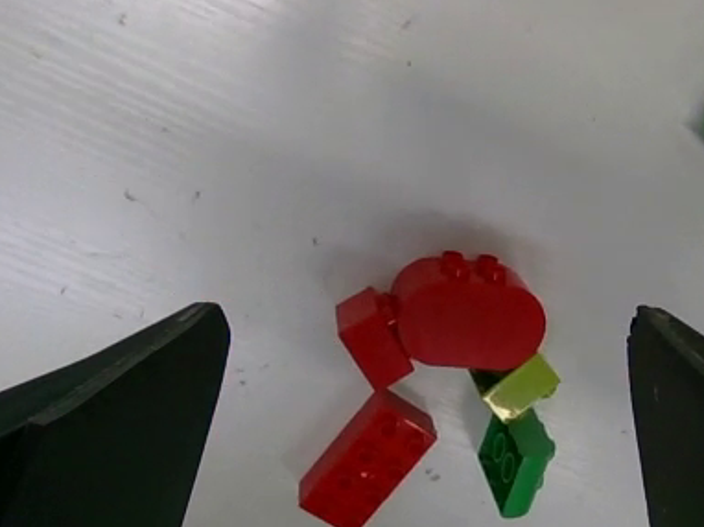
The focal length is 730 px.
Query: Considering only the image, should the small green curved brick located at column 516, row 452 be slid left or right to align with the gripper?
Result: left
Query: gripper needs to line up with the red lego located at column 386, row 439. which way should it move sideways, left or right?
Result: left
